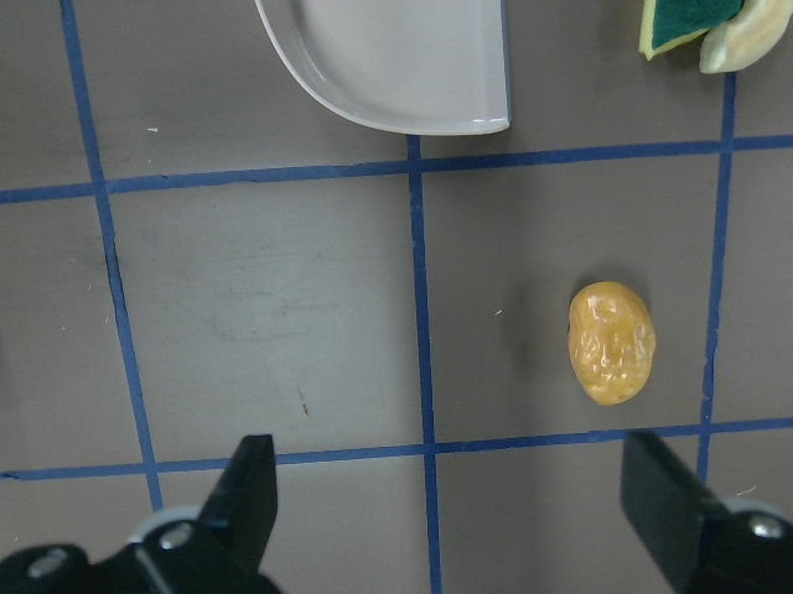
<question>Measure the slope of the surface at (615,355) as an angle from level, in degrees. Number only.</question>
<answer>12</answer>
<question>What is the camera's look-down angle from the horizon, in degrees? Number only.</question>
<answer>76</answer>
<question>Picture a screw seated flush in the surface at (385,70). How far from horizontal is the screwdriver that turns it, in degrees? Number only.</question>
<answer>87</answer>
